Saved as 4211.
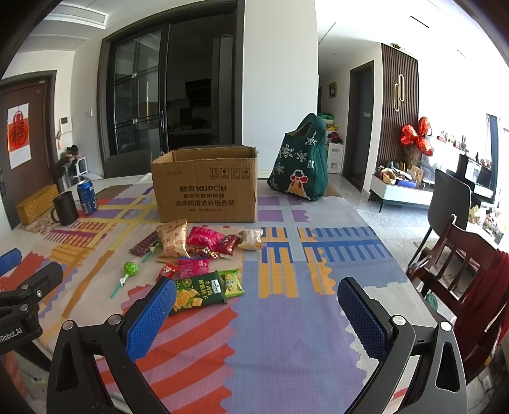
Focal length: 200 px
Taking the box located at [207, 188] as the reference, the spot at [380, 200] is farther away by 1.75 m.
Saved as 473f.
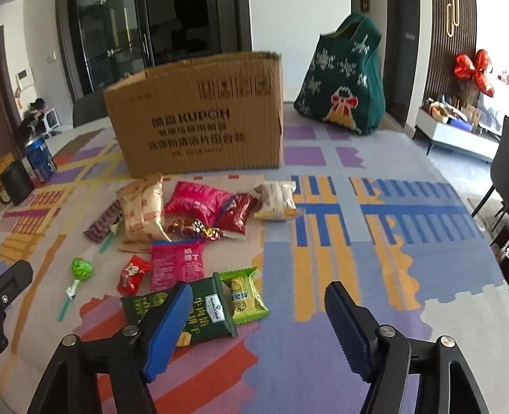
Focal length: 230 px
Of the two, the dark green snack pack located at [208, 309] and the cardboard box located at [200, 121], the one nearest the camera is the dark green snack pack.
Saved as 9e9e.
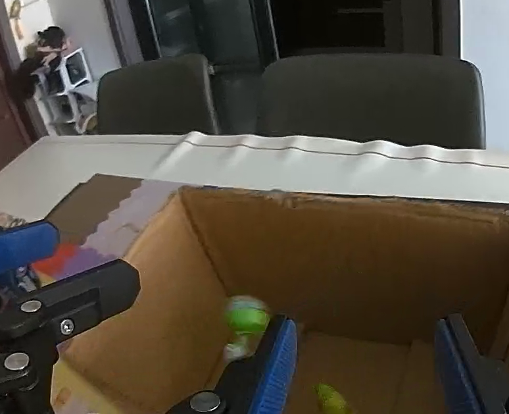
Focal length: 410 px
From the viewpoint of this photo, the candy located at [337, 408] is 0.26 m away.
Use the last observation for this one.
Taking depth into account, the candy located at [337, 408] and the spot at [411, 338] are 0.08 m apart.
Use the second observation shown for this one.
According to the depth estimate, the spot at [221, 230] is 0.23 m from the camera.
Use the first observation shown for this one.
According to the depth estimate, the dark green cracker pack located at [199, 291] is 0.25 m from the camera.
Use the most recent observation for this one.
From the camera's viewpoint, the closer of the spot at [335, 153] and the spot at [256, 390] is the spot at [256, 390].
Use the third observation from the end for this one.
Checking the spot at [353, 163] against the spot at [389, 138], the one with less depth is the spot at [389, 138].
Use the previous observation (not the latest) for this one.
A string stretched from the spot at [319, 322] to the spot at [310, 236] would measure 0.09 m.
